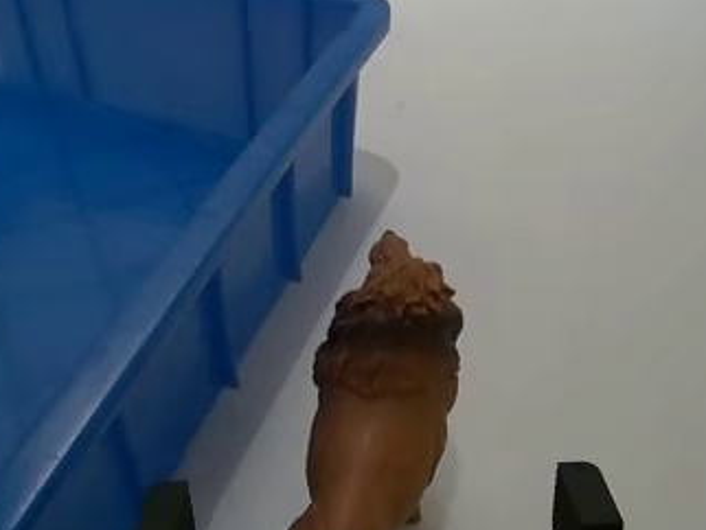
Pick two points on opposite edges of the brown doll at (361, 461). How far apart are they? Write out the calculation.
Actual span ≈ 2.9 cm
Endpoints: (307, 453), (435, 474)
Span in the image = √((435 − 307)² + (474 − 453)²) = 130 px
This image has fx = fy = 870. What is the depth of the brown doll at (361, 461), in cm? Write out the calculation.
Distance = focal length × actual span ÷ span in the image = 870 × 2.9 ÷ 130 = 19.4 cm
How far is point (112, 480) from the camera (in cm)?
19.9
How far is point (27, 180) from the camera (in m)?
0.317
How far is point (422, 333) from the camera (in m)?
0.193
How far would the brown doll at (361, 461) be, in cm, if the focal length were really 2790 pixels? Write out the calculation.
Distance = focal length × actual span ÷ span in the image = 2790 × 2.9 ÷ 130 = 62.2 cm
